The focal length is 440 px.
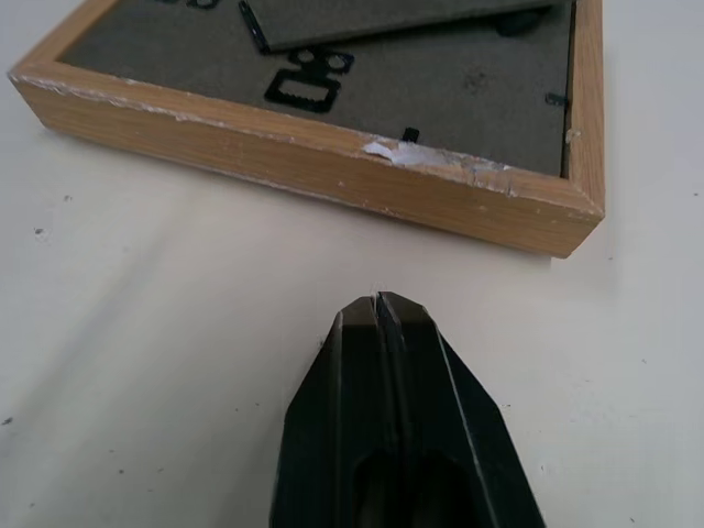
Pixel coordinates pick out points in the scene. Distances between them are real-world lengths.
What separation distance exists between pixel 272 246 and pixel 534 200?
6.8 cm

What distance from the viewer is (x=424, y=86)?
12.8cm

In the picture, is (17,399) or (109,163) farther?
(109,163)

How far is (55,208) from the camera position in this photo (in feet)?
0.405

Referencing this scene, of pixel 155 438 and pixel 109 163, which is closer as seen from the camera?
pixel 155 438

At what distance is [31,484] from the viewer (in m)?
0.088

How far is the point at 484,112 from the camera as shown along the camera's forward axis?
122 mm

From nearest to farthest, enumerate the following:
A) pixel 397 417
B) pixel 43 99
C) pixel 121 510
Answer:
pixel 397 417
pixel 121 510
pixel 43 99

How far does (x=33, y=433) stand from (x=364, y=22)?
138 mm

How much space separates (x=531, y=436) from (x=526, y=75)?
0.101m

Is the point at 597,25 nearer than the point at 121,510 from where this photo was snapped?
No

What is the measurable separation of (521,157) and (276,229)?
0.068 m

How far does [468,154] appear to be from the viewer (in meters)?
0.112

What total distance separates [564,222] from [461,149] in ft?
0.106

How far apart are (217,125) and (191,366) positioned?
5.9 centimetres

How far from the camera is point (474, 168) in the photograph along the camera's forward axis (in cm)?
10.7

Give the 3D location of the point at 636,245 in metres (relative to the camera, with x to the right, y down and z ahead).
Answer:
(0.085, -0.005, 0.126)

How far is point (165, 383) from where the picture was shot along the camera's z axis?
99mm

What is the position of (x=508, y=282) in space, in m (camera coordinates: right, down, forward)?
(0.044, 0.005, 0.118)

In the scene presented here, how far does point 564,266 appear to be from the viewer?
122 millimetres

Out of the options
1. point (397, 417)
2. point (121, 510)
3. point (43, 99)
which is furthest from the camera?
point (43, 99)

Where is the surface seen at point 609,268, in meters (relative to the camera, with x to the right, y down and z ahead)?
(0.075, 0.002, 0.122)

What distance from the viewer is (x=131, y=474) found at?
89mm
